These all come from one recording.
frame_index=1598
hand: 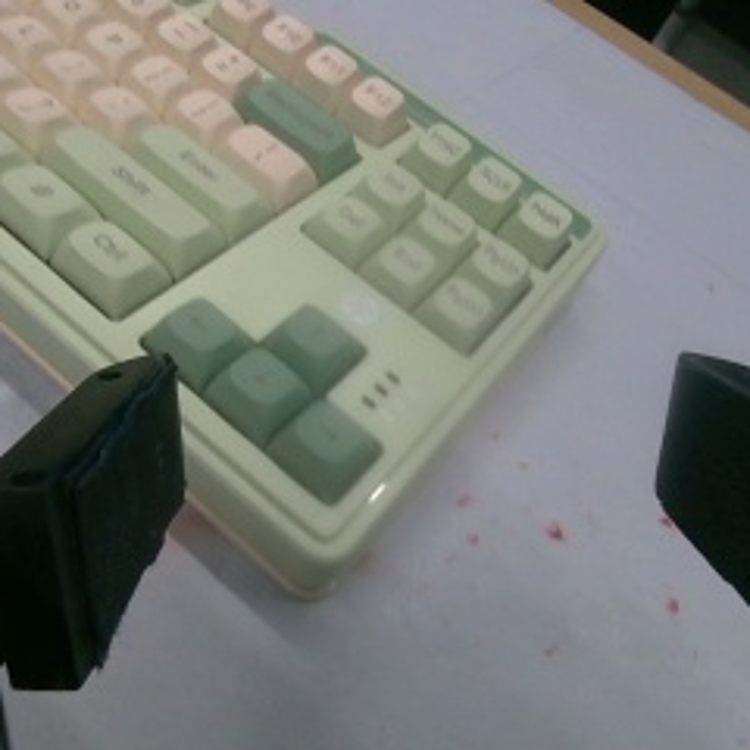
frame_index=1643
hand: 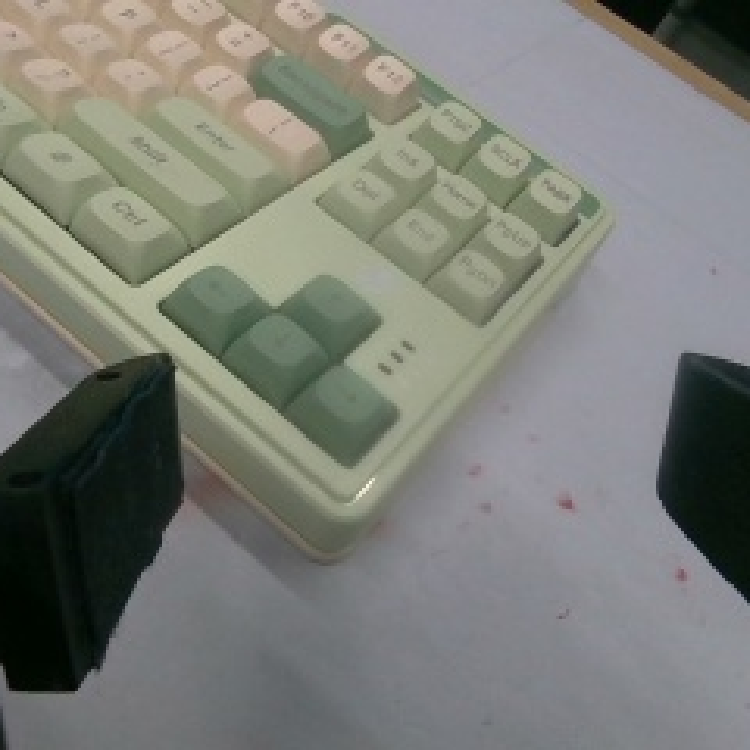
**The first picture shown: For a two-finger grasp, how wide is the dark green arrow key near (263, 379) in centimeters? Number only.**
1.7

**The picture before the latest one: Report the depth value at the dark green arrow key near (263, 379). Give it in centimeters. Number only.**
14.8

